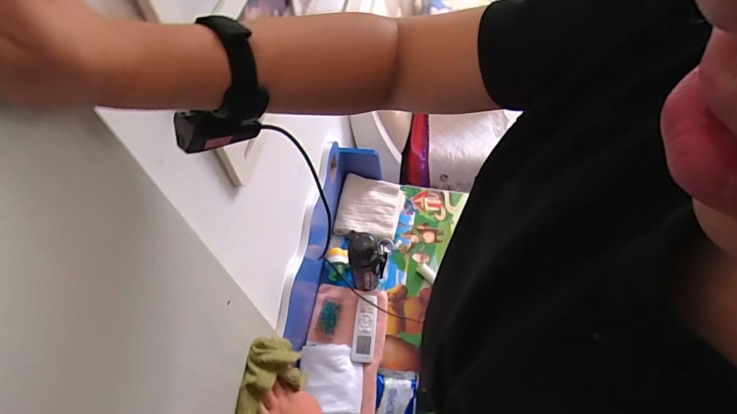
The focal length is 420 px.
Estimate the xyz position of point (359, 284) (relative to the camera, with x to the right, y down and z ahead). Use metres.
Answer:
(-0.023, 0.192, 1.035)

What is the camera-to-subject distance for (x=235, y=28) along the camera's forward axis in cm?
30.3

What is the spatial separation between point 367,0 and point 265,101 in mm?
1116

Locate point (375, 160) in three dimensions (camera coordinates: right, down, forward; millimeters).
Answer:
(19, -130, 1163)

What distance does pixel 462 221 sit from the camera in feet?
1.485

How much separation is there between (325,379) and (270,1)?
75.2cm

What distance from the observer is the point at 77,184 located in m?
0.300

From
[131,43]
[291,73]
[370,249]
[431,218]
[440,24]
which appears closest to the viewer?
[131,43]

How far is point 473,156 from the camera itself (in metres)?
1.430

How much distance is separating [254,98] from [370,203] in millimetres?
863

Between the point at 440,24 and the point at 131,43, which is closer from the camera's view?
the point at 131,43

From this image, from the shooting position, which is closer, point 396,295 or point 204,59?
point 204,59

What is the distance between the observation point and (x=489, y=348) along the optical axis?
30.2cm

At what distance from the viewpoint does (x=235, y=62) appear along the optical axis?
31.2cm

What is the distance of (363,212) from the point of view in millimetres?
1170

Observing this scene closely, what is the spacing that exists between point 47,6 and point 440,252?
1009 millimetres

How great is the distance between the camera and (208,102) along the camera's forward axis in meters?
0.308

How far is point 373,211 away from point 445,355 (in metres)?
0.803

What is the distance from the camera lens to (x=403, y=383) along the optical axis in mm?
951

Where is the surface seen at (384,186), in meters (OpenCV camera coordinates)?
(0.048, -0.059, 1.209)

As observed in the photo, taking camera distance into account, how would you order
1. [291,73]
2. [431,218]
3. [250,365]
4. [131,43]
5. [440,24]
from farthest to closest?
[431,218] → [250,365] → [440,24] → [291,73] → [131,43]

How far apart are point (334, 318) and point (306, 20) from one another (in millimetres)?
776

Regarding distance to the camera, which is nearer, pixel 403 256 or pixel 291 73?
pixel 291 73
